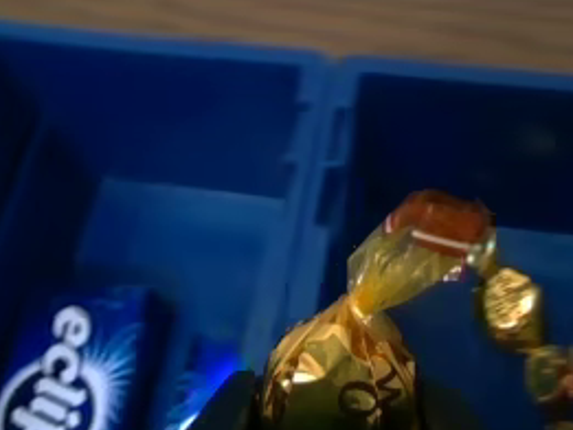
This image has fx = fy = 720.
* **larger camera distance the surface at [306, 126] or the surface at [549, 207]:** the surface at [549, 207]
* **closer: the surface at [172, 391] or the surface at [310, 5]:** the surface at [172, 391]
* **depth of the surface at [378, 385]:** 8.6 cm
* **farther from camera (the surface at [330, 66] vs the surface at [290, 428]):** the surface at [330, 66]
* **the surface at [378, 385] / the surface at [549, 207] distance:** 14.8 cm
